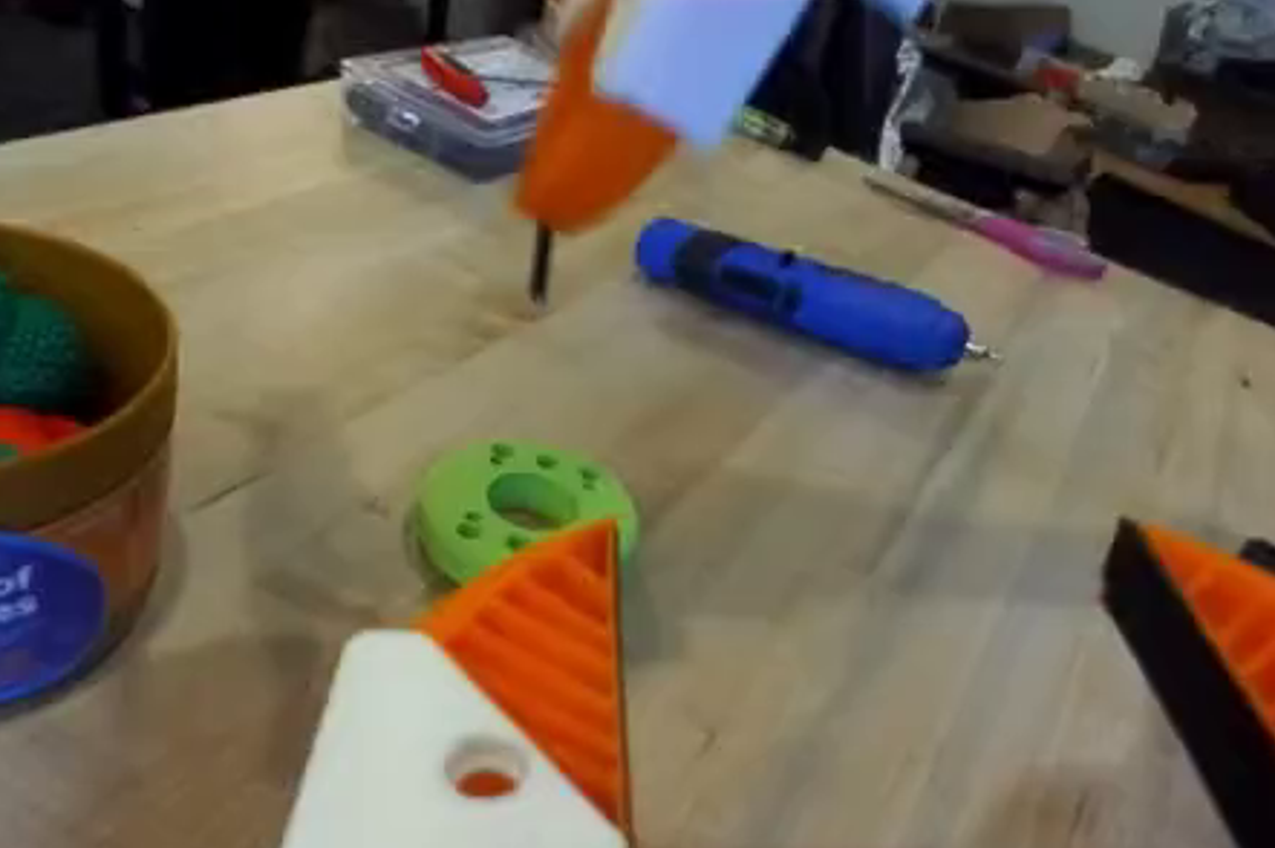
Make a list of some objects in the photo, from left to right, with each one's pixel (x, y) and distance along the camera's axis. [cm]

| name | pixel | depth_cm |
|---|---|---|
| clear plastic box | [390, 96] | 72.2 |
| red tool | [445, 70] | 73.1 |
| green ring | [477, 506] | 41.0 |
| blue electric screwdriver | [861, 315] | 61.0 |
| pink handled tool | [1057, 252] | 84.2 |

